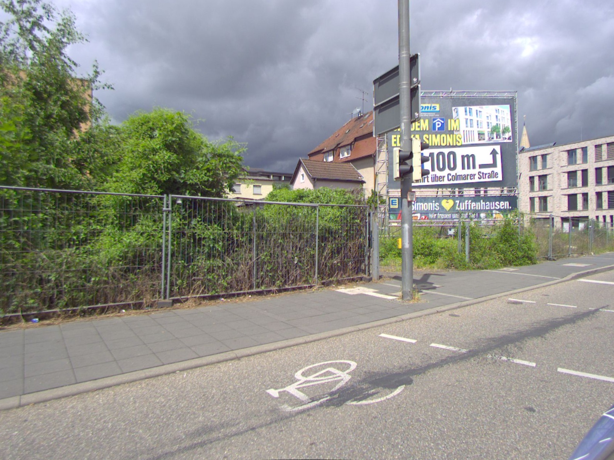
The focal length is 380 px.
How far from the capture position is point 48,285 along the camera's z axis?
234 inches

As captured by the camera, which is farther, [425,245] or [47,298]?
[425,245]

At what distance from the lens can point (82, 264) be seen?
620 cm

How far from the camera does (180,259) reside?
23.2 ft

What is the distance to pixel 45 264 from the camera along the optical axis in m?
5.91

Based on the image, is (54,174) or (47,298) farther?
(54,174)

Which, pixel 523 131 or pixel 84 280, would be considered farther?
pixel 523 131

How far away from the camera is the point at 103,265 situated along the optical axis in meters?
6.41

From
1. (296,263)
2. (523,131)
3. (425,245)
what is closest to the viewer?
(296,263)

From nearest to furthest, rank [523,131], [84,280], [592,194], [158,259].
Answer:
[84,280], [158,259], [523,131], [592,194]

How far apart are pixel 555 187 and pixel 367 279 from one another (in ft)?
206

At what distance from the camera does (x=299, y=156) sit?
98.0 ft

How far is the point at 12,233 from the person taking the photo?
602 centimetres

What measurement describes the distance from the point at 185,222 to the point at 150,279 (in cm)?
130

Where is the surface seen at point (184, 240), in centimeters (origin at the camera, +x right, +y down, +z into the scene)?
(-235, 19, 733)

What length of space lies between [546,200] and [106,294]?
77711 mm

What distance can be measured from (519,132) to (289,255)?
14283mm

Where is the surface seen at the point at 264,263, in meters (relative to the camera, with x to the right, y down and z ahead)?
(-0.92, 0.68, 8.13)

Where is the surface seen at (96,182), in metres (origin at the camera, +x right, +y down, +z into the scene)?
(-4.33, -0.94, 7.86)

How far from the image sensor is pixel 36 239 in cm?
638

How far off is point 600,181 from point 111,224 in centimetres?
6632

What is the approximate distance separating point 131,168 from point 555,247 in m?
18.4

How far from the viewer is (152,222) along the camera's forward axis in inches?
285
